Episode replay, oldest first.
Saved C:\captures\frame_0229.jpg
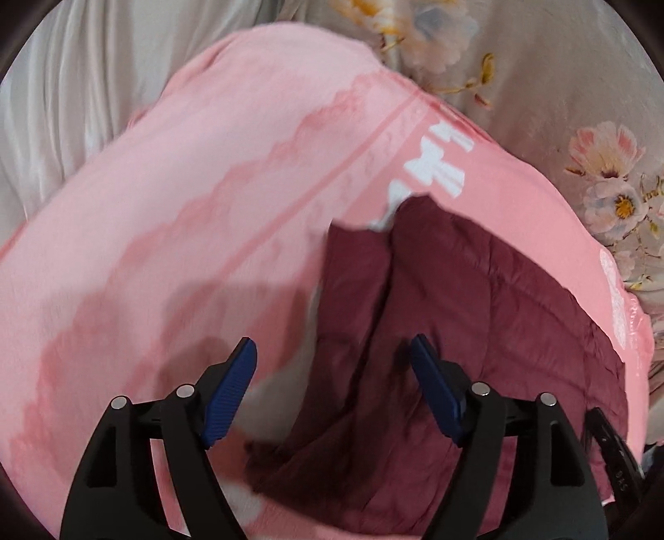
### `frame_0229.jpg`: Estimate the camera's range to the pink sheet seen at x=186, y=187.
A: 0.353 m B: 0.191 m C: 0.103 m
B: 0.191 m

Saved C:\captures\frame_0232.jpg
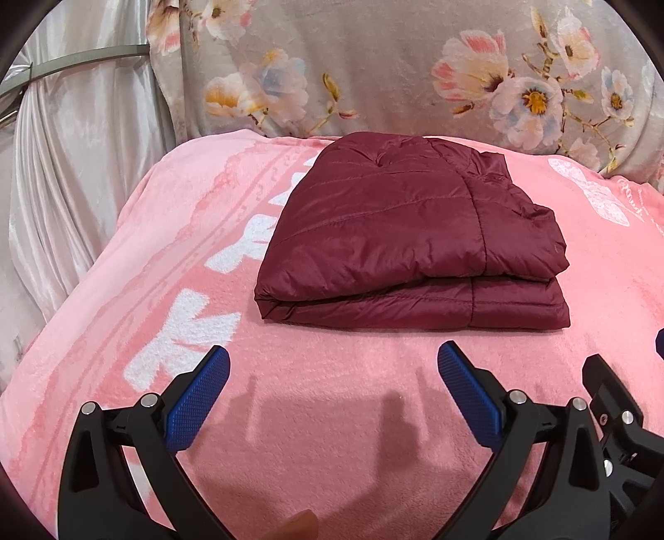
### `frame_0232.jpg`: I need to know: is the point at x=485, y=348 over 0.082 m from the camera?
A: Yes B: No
A: Yes

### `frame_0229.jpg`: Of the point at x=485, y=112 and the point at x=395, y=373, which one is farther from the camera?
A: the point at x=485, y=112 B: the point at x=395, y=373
A: the point at x=485, y=112

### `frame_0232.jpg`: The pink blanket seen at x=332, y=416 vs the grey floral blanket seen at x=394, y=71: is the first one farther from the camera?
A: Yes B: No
B: No

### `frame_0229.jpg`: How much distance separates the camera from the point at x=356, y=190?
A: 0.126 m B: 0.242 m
B: 0.242 m

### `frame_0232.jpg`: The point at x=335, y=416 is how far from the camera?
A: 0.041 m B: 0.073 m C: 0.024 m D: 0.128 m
D: 0.128 m

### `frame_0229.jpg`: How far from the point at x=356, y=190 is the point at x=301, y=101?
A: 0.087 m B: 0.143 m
B: 0.143 m

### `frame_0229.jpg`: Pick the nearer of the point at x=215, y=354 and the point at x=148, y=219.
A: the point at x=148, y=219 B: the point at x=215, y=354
B: the point at x=215, y=354

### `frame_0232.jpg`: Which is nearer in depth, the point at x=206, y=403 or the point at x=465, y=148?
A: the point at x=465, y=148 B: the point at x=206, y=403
B: the point at x=206, y=403

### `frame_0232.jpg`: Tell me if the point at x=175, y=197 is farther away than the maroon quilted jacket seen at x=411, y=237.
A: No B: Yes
B: Yes

